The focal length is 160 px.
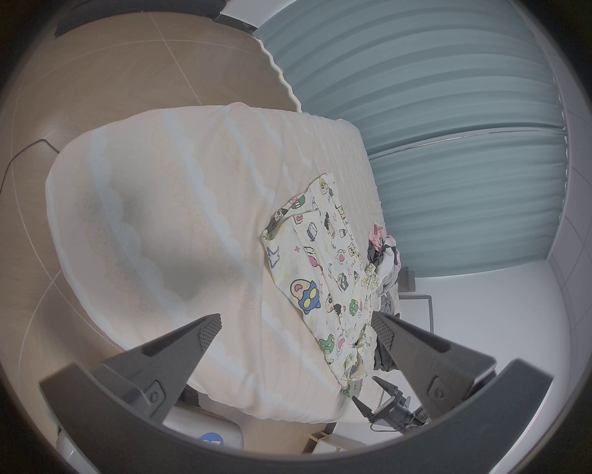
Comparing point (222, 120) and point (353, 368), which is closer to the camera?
point (222, 120)

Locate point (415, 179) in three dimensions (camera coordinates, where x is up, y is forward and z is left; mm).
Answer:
(520, 1189, -1084)

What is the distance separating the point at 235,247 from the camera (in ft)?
0.52

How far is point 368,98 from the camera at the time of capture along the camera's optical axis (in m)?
0.97

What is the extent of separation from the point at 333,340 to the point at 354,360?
229 mm

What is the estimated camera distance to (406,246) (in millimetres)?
1640

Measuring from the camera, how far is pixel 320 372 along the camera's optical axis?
0.25 metres

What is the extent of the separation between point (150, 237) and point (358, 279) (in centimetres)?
47.7

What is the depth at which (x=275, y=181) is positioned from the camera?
8.73 inches

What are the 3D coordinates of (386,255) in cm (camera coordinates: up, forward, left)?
(-8.3, 65.4, -40.6)

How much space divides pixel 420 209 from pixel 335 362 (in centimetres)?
164.2

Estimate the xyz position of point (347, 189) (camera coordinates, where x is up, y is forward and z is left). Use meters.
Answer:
(0.164, 0.522, -0.176)

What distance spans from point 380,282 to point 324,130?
2.047 feet

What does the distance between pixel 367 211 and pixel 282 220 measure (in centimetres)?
65.2

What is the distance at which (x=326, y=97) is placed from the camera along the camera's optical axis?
1113 mm

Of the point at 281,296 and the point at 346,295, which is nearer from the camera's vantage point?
the point at 281,296

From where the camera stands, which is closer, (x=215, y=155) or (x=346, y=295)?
(x=215, y=155)

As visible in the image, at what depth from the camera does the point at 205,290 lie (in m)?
0.13

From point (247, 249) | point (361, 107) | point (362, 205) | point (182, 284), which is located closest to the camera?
point (182, 284)

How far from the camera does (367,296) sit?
53.6cm

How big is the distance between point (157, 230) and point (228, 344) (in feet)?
0.40

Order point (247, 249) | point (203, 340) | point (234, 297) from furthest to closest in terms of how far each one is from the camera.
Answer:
1. point (247, 249)
2. point (234, 297)
3. point (203, 340)

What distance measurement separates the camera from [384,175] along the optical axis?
1.31 meters
